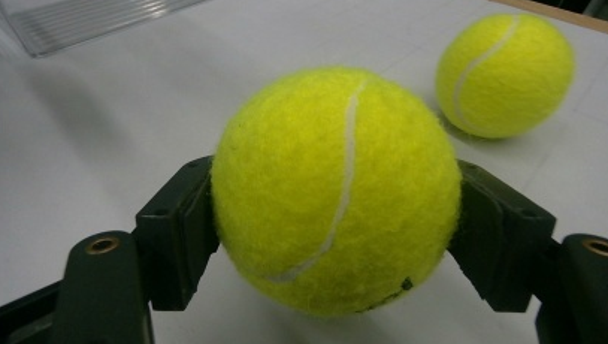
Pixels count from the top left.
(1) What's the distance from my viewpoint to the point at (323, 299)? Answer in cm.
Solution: About 5.9 centimetres.
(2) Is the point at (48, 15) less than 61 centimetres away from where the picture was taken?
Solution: Yep.
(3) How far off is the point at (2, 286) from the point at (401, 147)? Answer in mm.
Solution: About 165 millimetres.
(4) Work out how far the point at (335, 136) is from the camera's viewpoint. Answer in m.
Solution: About 0.053 metres.
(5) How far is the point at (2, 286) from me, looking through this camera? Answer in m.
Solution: About 0.130 metres.
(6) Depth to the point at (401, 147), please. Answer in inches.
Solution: About 2.2 inches.
